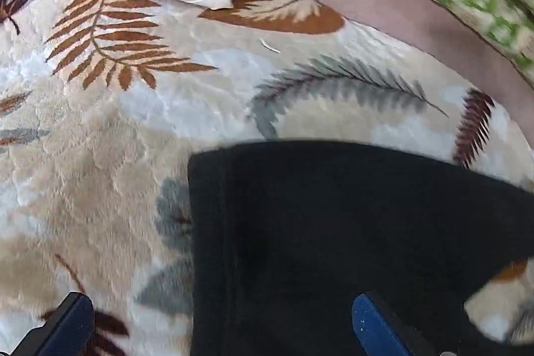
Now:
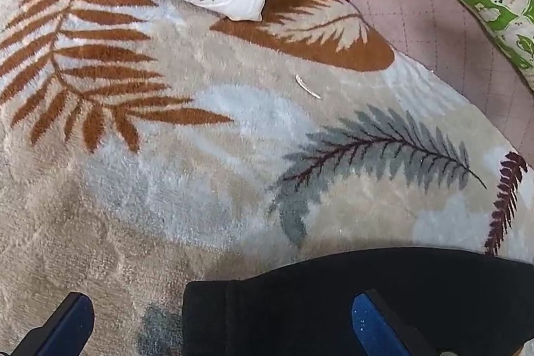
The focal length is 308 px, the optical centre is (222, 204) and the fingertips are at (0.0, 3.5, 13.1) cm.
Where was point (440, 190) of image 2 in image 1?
[394, 111]
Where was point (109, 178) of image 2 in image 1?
[137, 103]
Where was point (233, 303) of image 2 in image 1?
[225, 183]
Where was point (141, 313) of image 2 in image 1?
[160, 184]
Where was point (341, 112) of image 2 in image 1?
[297, 59]
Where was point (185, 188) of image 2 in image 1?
[187, 106]
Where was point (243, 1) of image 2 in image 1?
out of view
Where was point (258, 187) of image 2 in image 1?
[238, 104]
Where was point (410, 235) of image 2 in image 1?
[369, 140]
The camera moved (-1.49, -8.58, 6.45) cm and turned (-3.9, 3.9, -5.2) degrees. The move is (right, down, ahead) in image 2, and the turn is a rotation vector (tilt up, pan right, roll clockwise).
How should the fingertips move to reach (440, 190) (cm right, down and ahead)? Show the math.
In image 1: (394, 111)
Lens distortion: too large to triangulate
Depth by eye ≈ 20.9 cm
Right of the camera ≈ 18.2 cm
Down from the camera ≈ -1.1 cm
From the fingertips = (right, down, depth) - fingertips = (18.2, -1.1, 20.9) - (0.0, 3.5, 13.1) = (18.2, -4.6, 7.8) cm
Would closing now pinch that exact spot? no
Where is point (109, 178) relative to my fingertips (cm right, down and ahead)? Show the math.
In image 1: (137, 103)
Lens distortion: too large to triangulate
Depth by eye ≈ 14.8 cm
Right of the camera ≈ -5.7 cm
Down from the camera ≈ -1.3 cm
From the fingertips = (right, down, depth) - fingertips = (-5.7, -1.3, 14.8) - (0.0, 3.5, 13.1) = (-5.7, -4.8, 1.7) cm
Would closing now pinch that exact spot? no
